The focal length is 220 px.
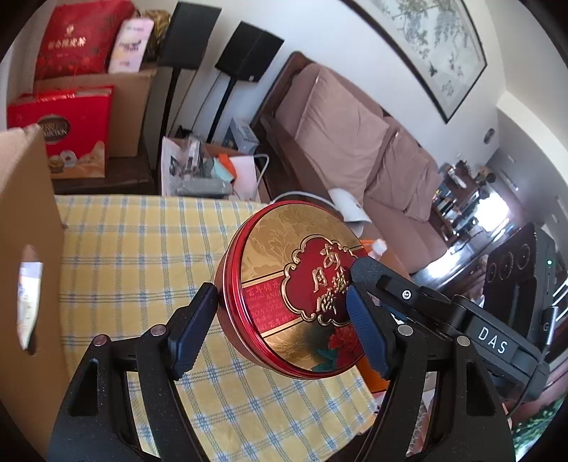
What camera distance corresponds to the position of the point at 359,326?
0.09 metres

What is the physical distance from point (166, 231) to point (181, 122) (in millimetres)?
796

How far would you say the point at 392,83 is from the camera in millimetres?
1034

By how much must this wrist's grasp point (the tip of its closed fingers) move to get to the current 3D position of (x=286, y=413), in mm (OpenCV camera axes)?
(5, 164, 44)

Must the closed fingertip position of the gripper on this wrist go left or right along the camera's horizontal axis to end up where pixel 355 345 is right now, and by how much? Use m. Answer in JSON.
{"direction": "right", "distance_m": 0.045}

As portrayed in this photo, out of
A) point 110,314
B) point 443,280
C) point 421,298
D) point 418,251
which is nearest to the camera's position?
point 421,298

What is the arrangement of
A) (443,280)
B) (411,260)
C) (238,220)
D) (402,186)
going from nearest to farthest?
1. (238,220)
2. (411,260)
3. (402,186)
4. (443,280)

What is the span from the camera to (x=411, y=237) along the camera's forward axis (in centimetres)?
126.4

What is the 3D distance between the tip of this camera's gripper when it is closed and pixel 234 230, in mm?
204

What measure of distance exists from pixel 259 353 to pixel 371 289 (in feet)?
0.25

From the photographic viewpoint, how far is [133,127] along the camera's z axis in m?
0.47

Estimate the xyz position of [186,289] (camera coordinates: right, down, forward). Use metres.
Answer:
(-0.108, 0.069, 0.226)

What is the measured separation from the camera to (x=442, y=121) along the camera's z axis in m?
1.44

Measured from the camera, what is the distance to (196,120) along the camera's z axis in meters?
0.85

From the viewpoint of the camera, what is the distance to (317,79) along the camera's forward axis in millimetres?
745

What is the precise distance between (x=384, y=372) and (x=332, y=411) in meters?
0.21

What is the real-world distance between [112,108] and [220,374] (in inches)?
24.83

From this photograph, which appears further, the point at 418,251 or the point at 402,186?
the point at 402,186

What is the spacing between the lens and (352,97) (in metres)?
0.83

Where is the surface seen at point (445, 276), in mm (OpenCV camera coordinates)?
(2141, 618, 2228)

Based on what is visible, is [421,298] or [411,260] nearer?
[421,298]

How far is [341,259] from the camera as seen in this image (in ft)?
0.45

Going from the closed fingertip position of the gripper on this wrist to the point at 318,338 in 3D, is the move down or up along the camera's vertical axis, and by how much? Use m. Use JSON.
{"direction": "down", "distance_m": 0.022}

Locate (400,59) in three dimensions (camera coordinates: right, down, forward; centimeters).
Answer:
(73.1, -104.1, 89.3)

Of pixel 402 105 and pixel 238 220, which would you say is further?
pixel 402 105

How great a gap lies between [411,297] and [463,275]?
270.6 cm

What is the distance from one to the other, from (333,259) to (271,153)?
2.269ft
